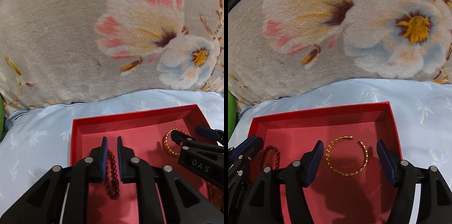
Q: Which is nearer in depth, point column 392, row 175 or the pale blue satin cushion near column 435, row 124?
[A] point column 392, row 175 [B] the pale blue satin cushion near column 435, row 124
A: A
Q: Does the camera see point column 276, row 82 from a shorter distance than point column 412, row 130?
[A] Yes [B] No
A: B
Q: the camera and point column 370, row 145 less than 100 millimeters apart?
[A] Yes [B] No
A: B
Q: Find the distance between the pale blue satin cushion near column 435, row 124 and point column 276, row 82.
[A] 84 millimeters [B] 176 millimeters [C] 771 millimeters [D] 368 millimeters
A: D
Q: Determine whether point column 360, row 186 is located at a distance greater than 200 millimeters from the camera.
[A] Yes [B] No
A: B
Q: Find the real distance, not the image one, between point column 360, row 186 and point column 412, row 130.
[A] 31 millimeters [B] 59 millimeters [C] 112 millimeters
A: C
Q: Which is the far one, point column 400, row 155 or point column 368, row 80?
[A] point column 368, row 80 [B] point column 400, row 155
A: A
